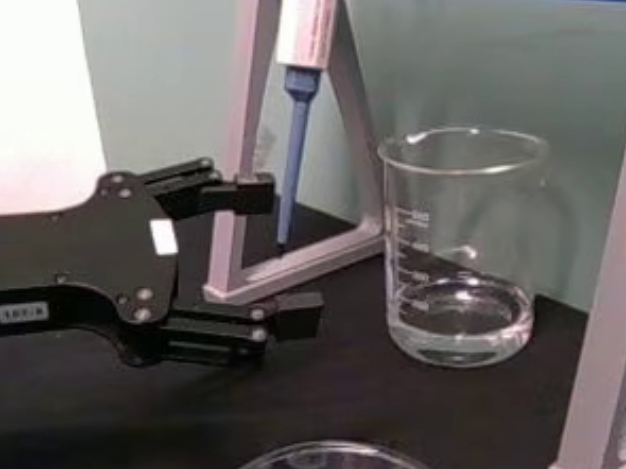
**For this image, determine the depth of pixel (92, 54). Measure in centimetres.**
Approx. 102.9 centimetres

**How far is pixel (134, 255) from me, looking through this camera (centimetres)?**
Approx. 32.2 centimetres

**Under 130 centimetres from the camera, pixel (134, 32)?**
Yes

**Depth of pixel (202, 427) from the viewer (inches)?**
Approx. 16.8 inches

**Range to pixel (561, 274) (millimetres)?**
Approx. 541 millimetres

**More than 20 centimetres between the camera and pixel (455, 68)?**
Yes

